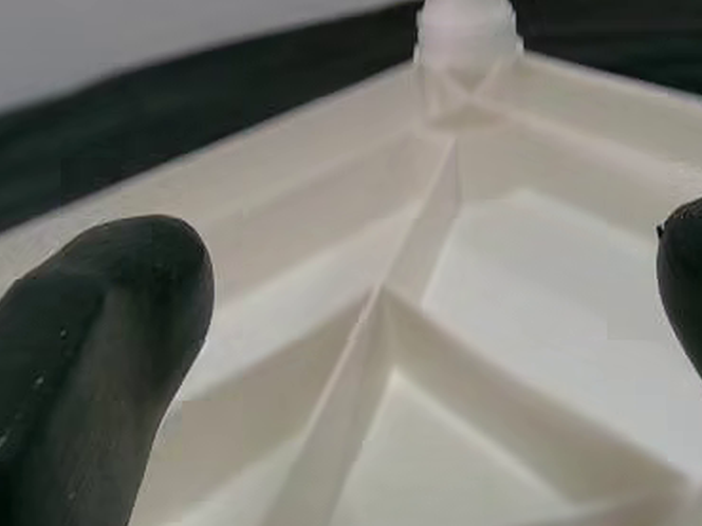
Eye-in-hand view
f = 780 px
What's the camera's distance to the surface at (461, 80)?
36.6 centimeters.
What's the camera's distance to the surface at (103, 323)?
7.2 centimeters.
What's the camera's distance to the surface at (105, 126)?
47.1 centimeters.
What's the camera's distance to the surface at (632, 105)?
34.0 centimeters.
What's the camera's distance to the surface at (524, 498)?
21.0 centimeters.
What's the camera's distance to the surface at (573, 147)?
34.6 centimeters.
